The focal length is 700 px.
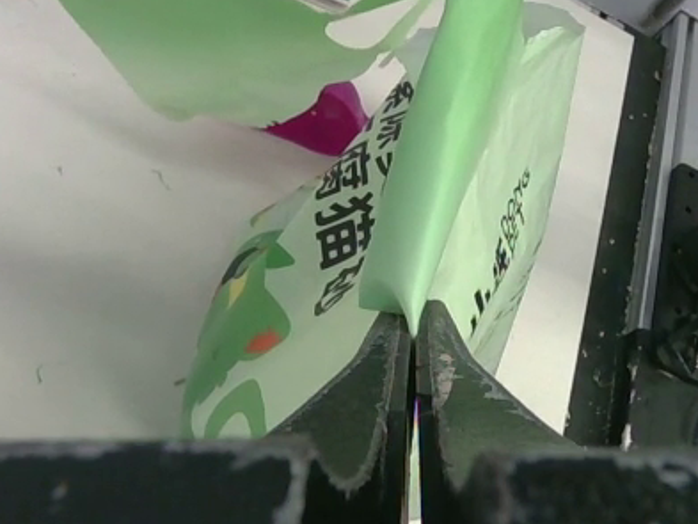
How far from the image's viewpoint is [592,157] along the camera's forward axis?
22.35 inches

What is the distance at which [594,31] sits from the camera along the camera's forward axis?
25.02 inches

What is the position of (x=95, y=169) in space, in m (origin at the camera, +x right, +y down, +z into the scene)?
(-0.155, -0.057, 0.440)

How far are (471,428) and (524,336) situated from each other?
1.351 ft

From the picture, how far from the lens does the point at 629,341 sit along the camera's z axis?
505 mm

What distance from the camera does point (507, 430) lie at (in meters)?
0.080

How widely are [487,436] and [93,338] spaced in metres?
0.359

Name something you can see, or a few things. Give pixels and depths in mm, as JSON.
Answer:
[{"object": "bag", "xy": [448, 137], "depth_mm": 135}]

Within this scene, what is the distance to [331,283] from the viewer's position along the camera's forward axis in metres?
0.226

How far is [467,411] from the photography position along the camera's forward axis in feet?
0.286

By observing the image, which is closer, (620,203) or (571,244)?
(571,244)

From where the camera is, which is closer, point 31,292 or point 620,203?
point 31,292

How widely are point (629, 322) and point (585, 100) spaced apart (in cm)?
20.5

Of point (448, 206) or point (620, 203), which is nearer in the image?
point (448, 206)

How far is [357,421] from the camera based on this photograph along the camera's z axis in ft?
0.280

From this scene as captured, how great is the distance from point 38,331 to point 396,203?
1.041 ft

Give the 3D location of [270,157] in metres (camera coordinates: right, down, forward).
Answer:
(-0.052, -0.072, 0.479)

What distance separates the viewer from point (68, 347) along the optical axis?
395mm
